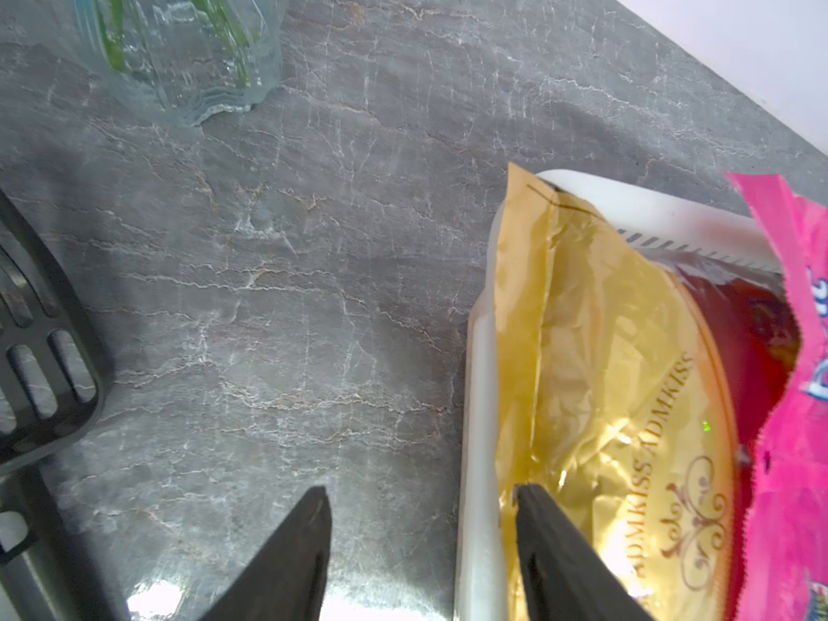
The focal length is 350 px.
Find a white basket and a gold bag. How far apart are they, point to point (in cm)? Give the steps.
White basket: pixel (659, 221), depth ≈ 16.2 cm
Gold bag: pixel (617, 430), depth ≈ 12.1 cm
Difference across the image ≈ 8.8 cm
Depth difference = 16.2 - 12.1 = 4.1 cm
Distance = √(difference across the image² + depth difference²) = √(8.8² + 4.1²) = 9.7 cm
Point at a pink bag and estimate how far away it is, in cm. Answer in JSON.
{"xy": [827, 557], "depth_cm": 13.1}
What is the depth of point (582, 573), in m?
0.062
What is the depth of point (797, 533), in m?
0.127
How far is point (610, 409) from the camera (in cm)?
12.1
